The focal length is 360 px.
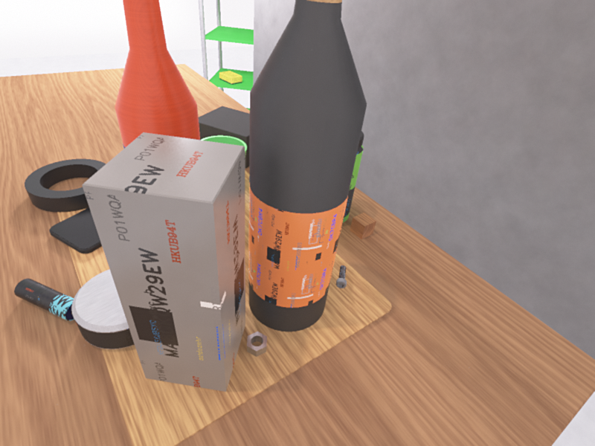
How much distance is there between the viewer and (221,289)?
24.3 centimetres

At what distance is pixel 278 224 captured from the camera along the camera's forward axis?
292 millimetres

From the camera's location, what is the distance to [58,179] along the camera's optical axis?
55.2cm

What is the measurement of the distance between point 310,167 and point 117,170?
125mm

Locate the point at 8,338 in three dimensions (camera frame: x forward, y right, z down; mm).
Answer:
(345, -279, 112)

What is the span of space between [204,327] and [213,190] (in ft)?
0.380

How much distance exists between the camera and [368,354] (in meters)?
0.366

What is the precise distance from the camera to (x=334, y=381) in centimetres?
33.9

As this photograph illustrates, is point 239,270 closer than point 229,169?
No

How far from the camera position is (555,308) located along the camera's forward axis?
0.652 meters

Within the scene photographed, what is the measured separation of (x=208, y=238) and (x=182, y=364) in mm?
149

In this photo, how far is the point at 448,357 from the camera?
1.215 ft

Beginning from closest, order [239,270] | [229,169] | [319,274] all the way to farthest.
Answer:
[229,169] → [239,270] → [319,274]

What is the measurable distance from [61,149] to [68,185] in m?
0.134

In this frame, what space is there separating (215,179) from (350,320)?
0.822 feet

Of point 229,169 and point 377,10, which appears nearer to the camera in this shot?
point 229,169

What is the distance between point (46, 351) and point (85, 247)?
0.135 m

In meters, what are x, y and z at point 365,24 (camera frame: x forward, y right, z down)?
(0.820, 0.156, -0.457)

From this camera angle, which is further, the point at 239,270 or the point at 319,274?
the point at 319,274

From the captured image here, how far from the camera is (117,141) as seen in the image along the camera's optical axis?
68.2 centimetres

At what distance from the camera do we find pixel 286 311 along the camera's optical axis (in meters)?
0.355

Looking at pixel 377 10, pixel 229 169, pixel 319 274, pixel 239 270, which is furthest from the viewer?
pixel 377 10

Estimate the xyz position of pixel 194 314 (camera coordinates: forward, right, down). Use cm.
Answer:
(25.6, -7.4, 6.5)
